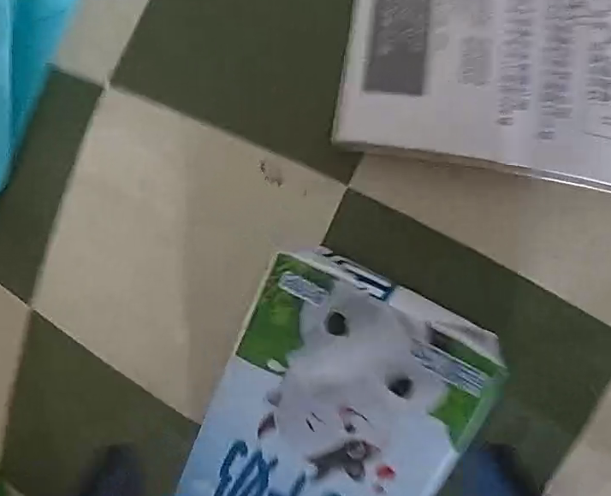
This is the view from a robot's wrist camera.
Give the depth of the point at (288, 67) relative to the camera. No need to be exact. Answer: 144 mm
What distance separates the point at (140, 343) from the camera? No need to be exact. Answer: 156 mm
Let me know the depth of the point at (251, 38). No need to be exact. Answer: 147 mm
